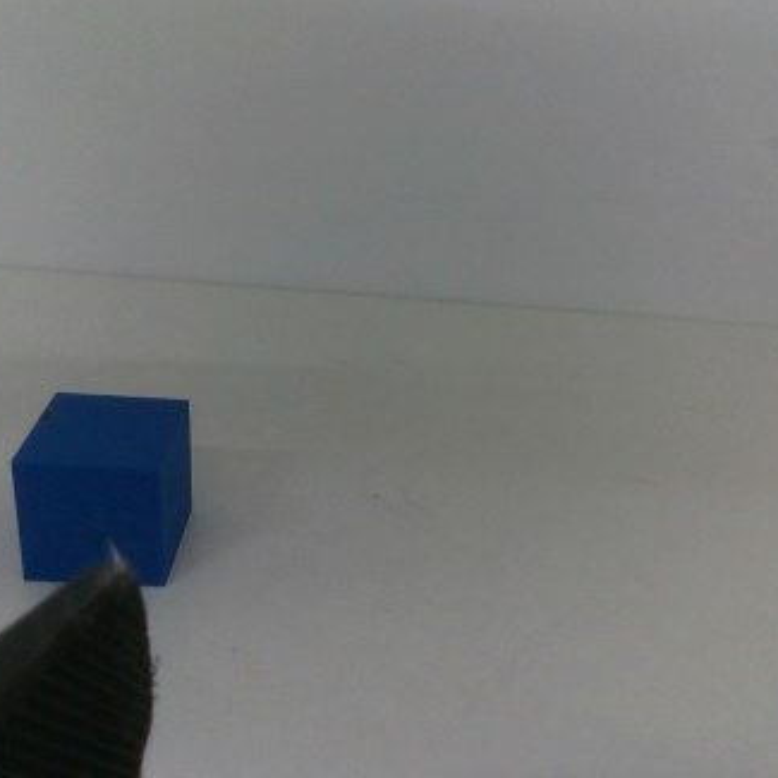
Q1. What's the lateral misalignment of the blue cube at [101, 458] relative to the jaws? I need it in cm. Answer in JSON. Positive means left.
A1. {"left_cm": 11.7}

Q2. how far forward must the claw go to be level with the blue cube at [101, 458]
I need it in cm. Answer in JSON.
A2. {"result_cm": 23.6}

